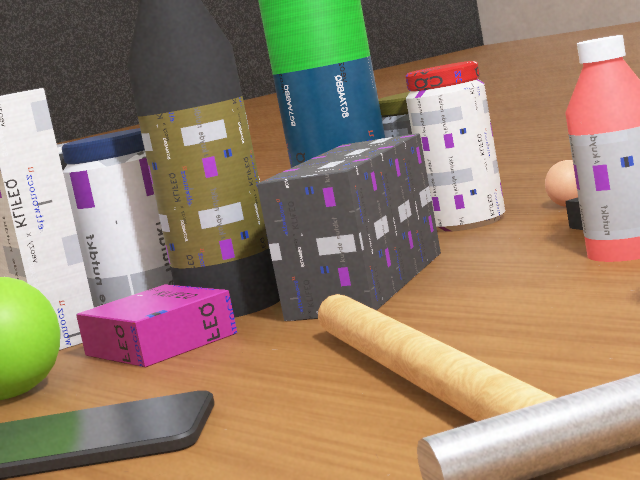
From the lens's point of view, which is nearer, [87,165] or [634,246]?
[634,246]

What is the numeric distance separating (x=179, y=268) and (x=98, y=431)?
0.832ft

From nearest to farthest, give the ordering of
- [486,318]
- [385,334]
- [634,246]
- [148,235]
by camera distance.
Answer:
[385,334], [486,318], [634,246], [148,235]

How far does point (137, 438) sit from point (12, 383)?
163mm

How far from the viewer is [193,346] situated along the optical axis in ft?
2.55

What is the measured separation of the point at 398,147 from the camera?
862 mm

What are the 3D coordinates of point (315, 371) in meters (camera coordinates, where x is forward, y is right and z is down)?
(0.675, -0.003, 0.074)

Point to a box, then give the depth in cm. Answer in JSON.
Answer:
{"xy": [156, 324], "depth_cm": 75.9}

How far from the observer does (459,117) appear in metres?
0.98

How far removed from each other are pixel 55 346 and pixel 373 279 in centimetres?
20.7

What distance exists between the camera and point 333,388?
0.64 meters

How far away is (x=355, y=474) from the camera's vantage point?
509mm

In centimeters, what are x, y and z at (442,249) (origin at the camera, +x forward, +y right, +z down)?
(94.5, 9.6, 0.7)

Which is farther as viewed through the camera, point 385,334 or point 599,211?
point 599,211

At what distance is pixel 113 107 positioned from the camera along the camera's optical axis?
12.448 feet

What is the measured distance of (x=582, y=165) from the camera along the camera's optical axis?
31.34 inches

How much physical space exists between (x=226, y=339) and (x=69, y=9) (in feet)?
10.13

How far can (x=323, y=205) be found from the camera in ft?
2.54
